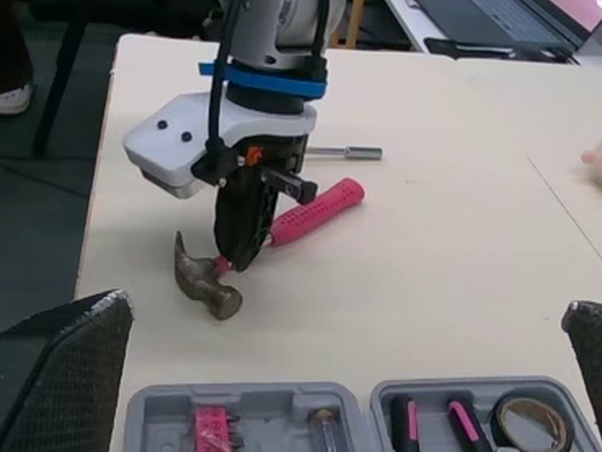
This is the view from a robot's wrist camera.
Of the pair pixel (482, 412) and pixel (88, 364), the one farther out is pixel (482, 412).
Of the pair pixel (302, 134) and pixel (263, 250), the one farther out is pixel (263, 250).
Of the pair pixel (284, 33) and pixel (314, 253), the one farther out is pixel (314, 253).
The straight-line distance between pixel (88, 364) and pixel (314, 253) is 387 mm.
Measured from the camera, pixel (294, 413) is 339 mm away.
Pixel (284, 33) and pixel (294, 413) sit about 207 mm from each other.
